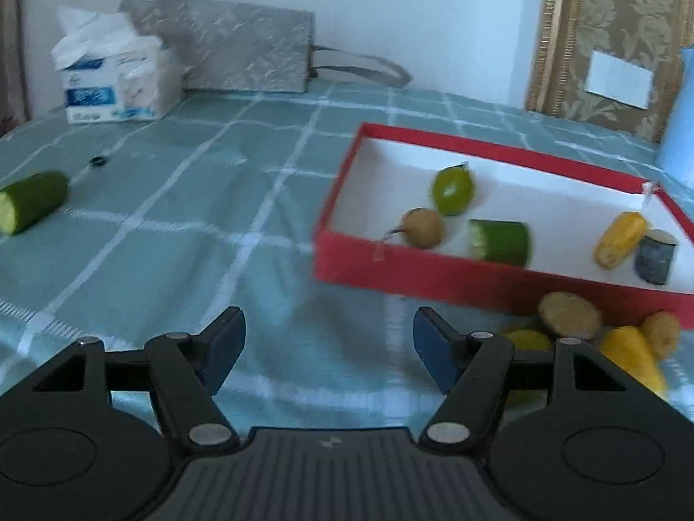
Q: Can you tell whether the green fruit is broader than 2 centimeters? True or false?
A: true
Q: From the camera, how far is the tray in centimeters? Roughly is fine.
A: 20 centimeters
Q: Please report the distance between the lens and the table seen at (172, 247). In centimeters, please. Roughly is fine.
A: 24 centimeters
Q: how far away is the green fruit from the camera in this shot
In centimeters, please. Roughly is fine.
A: 28 centimeters
